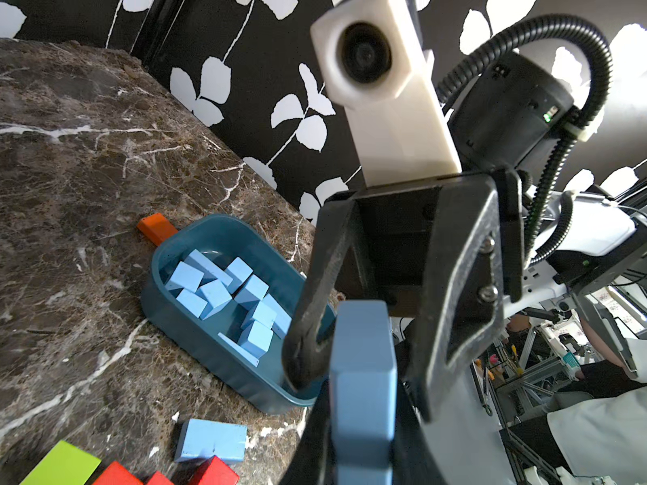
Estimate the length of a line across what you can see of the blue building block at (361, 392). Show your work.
Real size ≈ 1.4 cm
Edges: (329, 392), (396, 392)
Apparent size = 396 − 329 = 67 px
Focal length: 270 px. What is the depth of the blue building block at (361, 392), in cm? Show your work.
Depth = focal length × real size ÷ apparent size = 270 × 1.4 ÷ 67 = 5.6 cm
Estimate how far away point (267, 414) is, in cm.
32.0
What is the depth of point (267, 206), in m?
0.584
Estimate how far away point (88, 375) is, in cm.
23.3
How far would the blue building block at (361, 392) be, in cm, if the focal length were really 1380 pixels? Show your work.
Depth = focal length × real size ÷ apparent size = 1380 × 1.4 ÷ 67 = 28.8 cm
